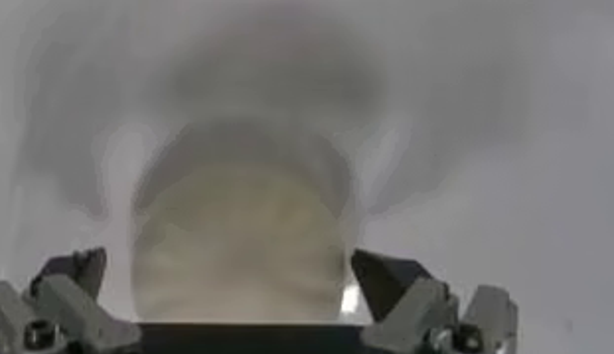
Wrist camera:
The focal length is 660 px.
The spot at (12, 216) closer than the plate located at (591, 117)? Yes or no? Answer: yes
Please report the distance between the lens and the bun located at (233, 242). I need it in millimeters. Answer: Close to 243 mm.
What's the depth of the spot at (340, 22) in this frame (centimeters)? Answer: About 25.5 cm.
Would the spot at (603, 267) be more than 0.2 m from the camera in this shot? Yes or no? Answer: yes
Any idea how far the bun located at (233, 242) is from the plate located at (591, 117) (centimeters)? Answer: ~14.6 cm
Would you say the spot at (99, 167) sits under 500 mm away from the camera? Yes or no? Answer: yes
